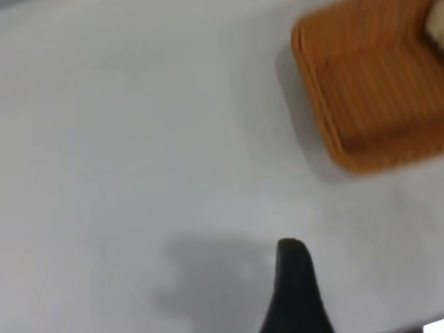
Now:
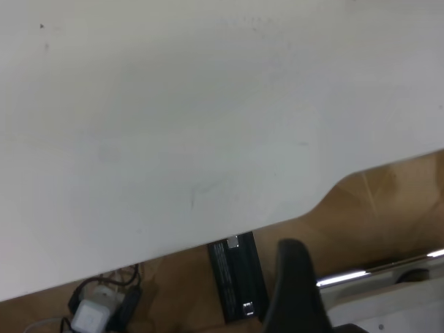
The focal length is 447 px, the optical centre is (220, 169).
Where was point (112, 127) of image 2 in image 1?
[155, 329]
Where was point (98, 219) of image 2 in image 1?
out of view
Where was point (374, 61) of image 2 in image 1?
[349, 265]
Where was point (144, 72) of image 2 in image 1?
[176, 283]
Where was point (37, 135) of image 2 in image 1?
out of view
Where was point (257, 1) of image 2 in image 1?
[257, 222]
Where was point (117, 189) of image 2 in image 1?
out of view
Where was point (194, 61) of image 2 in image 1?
[213, 272]
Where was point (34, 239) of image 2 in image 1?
out of view
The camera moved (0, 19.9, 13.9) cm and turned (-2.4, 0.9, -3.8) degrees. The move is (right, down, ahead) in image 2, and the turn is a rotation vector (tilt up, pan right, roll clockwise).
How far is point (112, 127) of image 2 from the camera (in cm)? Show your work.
Match in image 1: (155, 329)
Lens distortion: small
Corrected for the turn = (155, 329) rotated by (2.4, -0.9, 3.8) degrees = (139, 304)
Parallax in y = 304 − 127 = 177 px
Pixels from centre = 304 − 169 = 135 px
Depth = (focal length × move down − pixels from centre × move ahead) ÷ parallax = (447 × 19.9 − 135 × 13.9) ÷ 177 = (8895.3 − 1876.5) ÷ 177 = 7018.8 ÷ 177 = 39.7 cm
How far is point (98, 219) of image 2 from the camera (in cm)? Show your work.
Match in image 1: out of view, so can't triangulate
Depth ≈ 39.0 cm
